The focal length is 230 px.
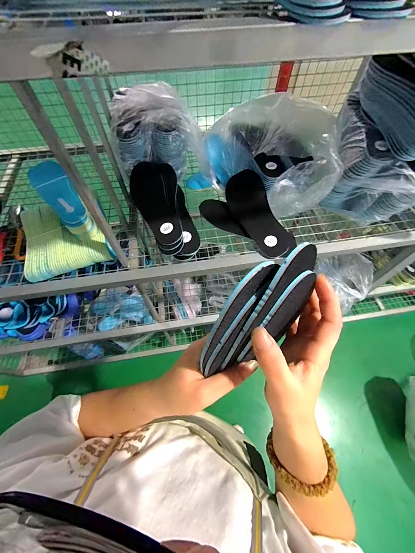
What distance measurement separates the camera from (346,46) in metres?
0.211

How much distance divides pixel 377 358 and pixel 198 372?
1.621 metres

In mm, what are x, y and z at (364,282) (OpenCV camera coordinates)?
(525, 20, 759)

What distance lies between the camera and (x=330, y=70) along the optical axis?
689mm

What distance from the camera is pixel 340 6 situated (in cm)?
19.1

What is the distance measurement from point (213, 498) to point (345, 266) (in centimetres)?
75.6

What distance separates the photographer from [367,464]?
104.5 centimetres

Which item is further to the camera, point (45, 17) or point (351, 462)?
point (351, 462)

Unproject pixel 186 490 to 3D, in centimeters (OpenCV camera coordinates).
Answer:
(-1.9, 20.3, 21.5)

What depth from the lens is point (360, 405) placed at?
1.169m

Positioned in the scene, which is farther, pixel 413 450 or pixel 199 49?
pixel 413 450

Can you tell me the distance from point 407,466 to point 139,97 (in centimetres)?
193.6

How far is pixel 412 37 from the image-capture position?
0.695 feet

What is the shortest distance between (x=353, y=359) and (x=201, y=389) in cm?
157.6

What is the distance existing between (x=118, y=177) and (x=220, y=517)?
0.636 m

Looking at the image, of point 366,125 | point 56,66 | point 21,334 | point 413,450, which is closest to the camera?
point 56,66

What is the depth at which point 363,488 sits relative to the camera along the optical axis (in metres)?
1.004

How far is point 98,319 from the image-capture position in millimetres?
906

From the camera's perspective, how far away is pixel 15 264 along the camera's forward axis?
20.29 inches

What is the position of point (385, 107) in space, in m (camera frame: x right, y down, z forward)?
(0.345, -0.327, 0.439)

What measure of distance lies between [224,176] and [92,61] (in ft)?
1.519

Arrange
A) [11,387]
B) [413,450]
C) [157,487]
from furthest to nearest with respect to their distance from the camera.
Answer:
[11,387] → [413,450] → [157,487]

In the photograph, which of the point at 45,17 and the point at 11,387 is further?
the point at 11,387
